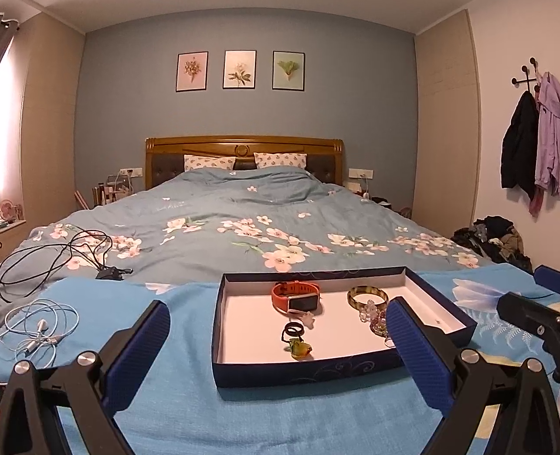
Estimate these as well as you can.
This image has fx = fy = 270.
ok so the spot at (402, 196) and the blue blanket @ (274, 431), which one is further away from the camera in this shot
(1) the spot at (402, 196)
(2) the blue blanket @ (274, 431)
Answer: (1) the spot at (402, 196)
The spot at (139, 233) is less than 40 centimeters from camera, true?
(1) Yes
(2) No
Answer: (2) No
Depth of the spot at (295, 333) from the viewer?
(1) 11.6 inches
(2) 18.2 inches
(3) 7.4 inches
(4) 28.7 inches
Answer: (1) 11.6 inches
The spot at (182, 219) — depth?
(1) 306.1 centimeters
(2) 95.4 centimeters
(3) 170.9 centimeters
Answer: (2) 95.4 centimeters
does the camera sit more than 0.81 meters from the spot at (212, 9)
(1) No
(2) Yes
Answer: (2) Yes
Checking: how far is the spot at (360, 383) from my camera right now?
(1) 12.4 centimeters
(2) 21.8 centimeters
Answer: (2) 21.8 centimeters
